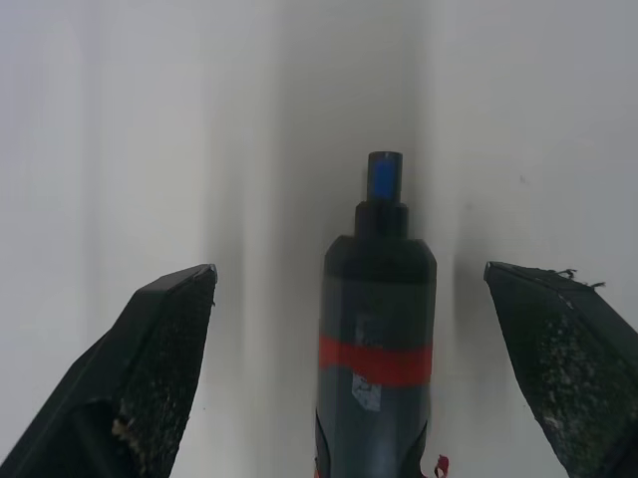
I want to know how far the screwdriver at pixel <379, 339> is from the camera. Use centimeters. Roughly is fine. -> 10cm or so.
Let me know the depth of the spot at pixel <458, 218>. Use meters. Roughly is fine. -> Somewhere near 0.12m.
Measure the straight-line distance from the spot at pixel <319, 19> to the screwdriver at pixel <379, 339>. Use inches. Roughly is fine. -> Just about 4in.
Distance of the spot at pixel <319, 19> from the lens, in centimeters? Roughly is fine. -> Approximately 13cm.
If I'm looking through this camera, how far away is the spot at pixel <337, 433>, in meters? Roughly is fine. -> Roughly 0.10m from the viewpoint.
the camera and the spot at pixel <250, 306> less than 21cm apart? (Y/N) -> Y.
